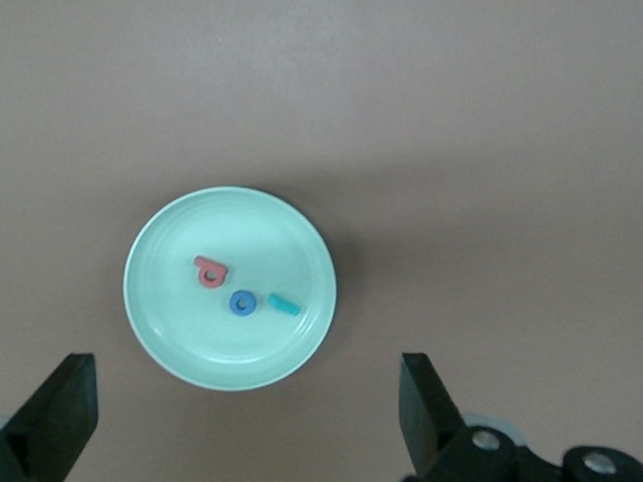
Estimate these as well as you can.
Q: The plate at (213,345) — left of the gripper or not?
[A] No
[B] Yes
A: [B]
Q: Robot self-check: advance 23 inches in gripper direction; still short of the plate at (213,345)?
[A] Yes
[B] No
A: [B]
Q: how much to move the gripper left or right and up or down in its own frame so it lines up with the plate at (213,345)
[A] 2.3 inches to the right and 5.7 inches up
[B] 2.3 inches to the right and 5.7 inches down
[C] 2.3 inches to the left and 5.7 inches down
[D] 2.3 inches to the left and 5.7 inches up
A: [C]
